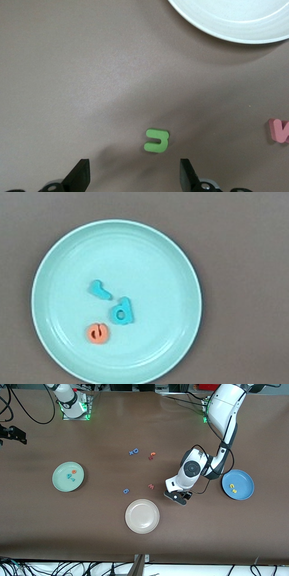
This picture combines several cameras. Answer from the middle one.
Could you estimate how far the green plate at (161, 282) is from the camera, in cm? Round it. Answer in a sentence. The green plate at (161, 282) lies at roughly 55cm from the camera.
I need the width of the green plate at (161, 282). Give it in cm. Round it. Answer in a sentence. The span of the green plate at (161, 282) from edge to edge is 20cm.
